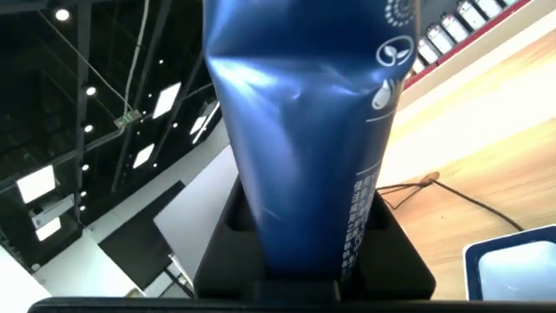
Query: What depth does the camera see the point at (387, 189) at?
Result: Roughly 70.9 cm from the viewpoint.
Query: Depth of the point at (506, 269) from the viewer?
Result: Roughly 26.4 cm from the viewpoint.
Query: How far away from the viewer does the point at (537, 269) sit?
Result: Roughly 24.5 cm.
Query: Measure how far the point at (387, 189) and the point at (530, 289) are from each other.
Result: Looks like 47.1 cm.
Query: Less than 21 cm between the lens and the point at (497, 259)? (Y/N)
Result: N.
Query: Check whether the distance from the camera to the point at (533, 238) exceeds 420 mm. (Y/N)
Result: N.
